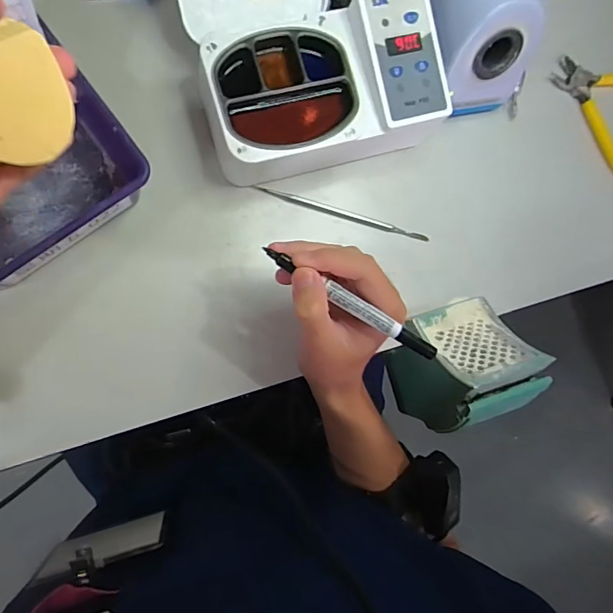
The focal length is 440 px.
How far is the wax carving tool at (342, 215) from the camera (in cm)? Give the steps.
Opposite edges: (253, 186), (428, 241)
True size across the view: about 16.7 cm
Apparent size = sqrt((428 - 253)^2 + (241 - 186)^2) = 183 px
Distance = focal length * true size / apparent size = 440 * 16.7 / 183 = 40.2 cm
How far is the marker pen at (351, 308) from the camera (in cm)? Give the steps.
Opposite edges: (262, 247), (436, 357)
True size across the view: about 13.5 cm
Apparent size = sqrt((436 - 262)^2 + (357 - 247)^2) = 206 px
Distance = focal length * true size / apparent size = 440 * 13.5 / 206 = 28.8 cm
